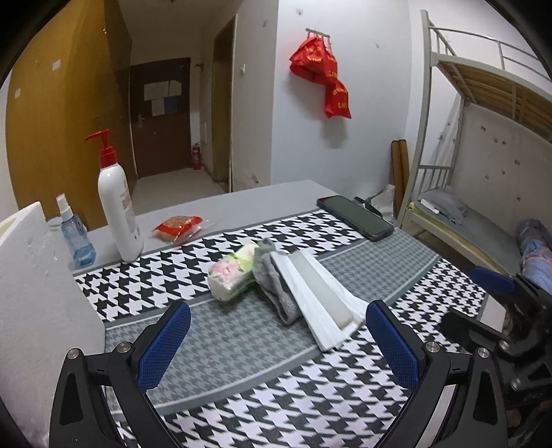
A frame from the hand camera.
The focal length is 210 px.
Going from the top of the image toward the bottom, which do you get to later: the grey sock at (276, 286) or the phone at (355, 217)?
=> the grey sock
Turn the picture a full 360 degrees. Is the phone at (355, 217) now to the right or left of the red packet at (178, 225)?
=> right
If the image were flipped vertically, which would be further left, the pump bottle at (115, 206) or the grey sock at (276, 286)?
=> the pump bottle
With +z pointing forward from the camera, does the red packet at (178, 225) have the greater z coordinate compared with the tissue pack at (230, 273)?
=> yes
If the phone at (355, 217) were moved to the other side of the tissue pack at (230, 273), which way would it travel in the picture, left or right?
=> left
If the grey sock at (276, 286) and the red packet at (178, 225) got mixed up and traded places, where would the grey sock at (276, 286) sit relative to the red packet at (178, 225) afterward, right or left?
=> left
